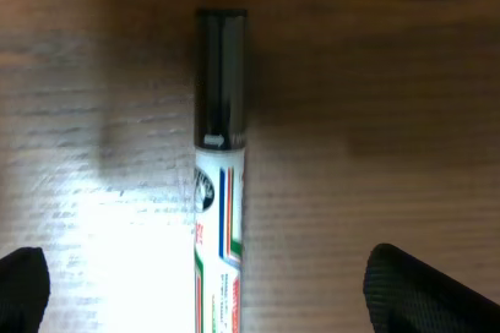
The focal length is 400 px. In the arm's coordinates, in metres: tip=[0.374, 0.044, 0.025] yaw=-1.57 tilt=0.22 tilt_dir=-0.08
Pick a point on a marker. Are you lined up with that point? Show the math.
Marker: at (221, 22)
Where the gripper would land: (200, 233)
Gap right in the picture ≈ 0.005 m
Gap up in the picture ≈ 0.060 m
Picture right, in the arm's axes = (cos(yaw), sin(yaw)) = (cos(-1.57), sin(-1.57)) = (0.001, -1.000)
Picture up, in the arm's axes = (-sin(yaw), cos(yaw)) = (1.000, 0.001)
Move = gap right × picture right + gap up × picture up = 0.005 × (0.001, -1.000) + 0.060 × (1.000, 0.001) = (0.060, -0.005) m
Target = tip + move = (0.374, 0.044) + (0.060, -0.005) = (0.434, 0.039) m
Distance to move = √(0.060² + (-0.005)²) = 0.060 m
Lined up (within 0.02 m)? 0.060 ≥ 0.02, so no
